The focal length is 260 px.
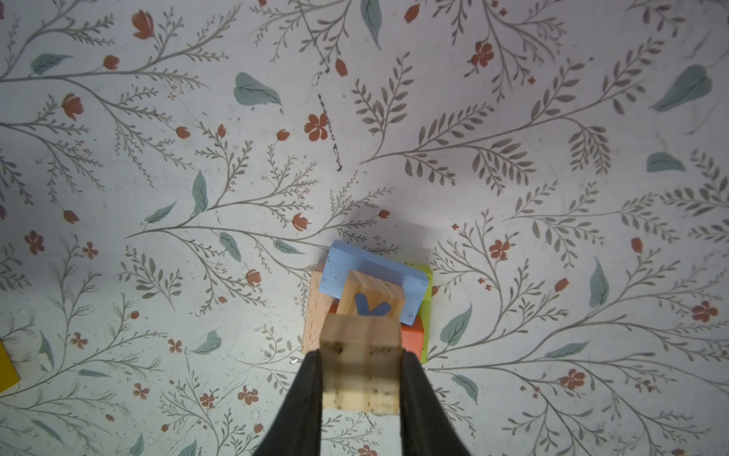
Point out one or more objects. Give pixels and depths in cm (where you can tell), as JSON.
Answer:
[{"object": "tan bar", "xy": [315, 315], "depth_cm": 17.3}, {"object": "lime block", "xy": [426, 304]}, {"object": "natural wood block", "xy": [361, 371], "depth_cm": 8.8}, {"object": "blue bar", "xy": [375, 268], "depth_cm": 14.8}]

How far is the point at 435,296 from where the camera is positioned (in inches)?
7.07

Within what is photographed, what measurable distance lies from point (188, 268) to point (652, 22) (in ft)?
1.077

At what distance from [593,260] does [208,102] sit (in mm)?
273

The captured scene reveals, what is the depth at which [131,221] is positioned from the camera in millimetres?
187

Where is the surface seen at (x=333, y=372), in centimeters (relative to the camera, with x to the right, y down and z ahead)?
(-1.0, 4.9, 8.9)

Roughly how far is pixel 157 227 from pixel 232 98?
104 millimetres

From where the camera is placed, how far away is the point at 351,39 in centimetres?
15.6

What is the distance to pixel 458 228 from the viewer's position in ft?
0.560

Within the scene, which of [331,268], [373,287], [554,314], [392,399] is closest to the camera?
[392,399]

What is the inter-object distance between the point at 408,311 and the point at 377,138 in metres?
0.102

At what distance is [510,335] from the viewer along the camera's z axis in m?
0.180

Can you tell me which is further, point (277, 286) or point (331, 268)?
point (277, 286)

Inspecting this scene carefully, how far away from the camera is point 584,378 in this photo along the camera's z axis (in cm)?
18.1

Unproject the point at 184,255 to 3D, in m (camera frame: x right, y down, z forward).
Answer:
(-0.132, 0.023, 0.188)

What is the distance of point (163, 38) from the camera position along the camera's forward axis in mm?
164

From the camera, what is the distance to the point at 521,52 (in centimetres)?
15.1

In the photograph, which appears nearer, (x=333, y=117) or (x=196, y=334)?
(x=333, y=117)
